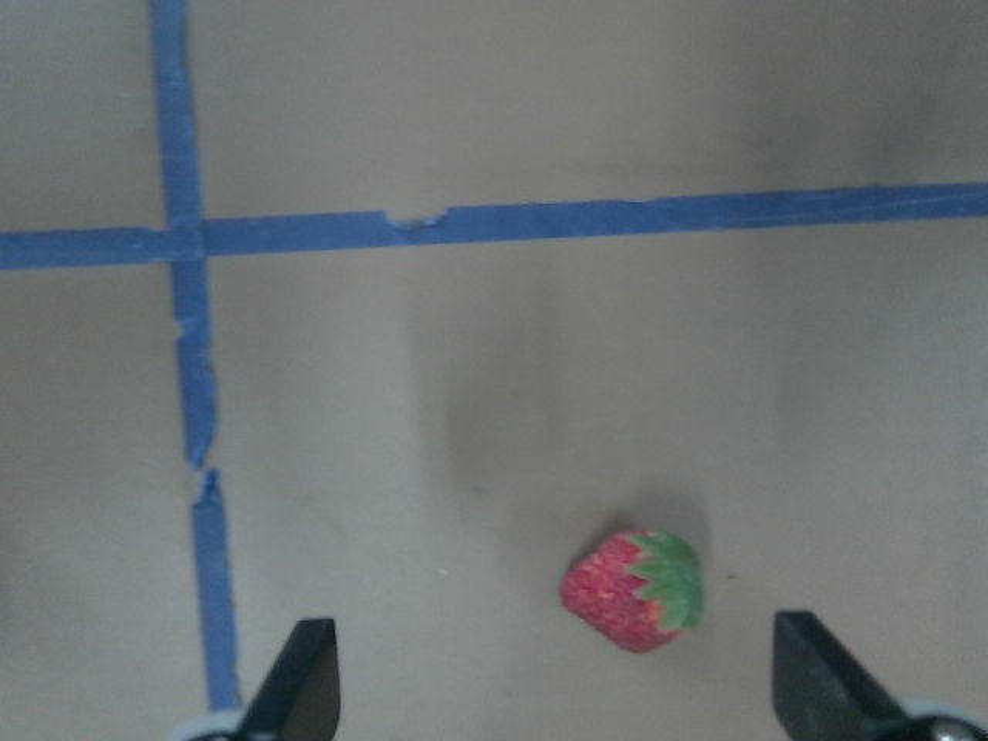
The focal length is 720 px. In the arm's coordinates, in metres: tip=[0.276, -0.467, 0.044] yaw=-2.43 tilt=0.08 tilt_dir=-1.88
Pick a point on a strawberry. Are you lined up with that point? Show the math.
Strawberry: pixel (636, 590)
Where the gripper would land: (527, 558)
Gap right in the picture ≈ 0.026 m
Gap up in the picture ≈ -0.001 m
Picture right, in the arm's axes = (cos(yaw), sin(yaw)) = (cos(-2.43), sin(-2.43)) = (-0.757, -0.653)
Picture up, in the arm's axes = (-sin(yaw), cos(yaw)) = (0.653, -0.757)
Move = gap right × picture right + gap up × picture up = 0.026 × (-0.757, -0.653) + (-0.001) × (0.653, -0.757) = (-0.020, -0.016) m
Goal = tip + move = (0.276, -0.467) + (-0.020, -0.016) = (0.256, -0.483) m
Distance to move = √((-0.020)² + (-0.016)²) = 0.026 m
Lined up (within 0.02 m)? 0.026 ≥ 0.02, so no
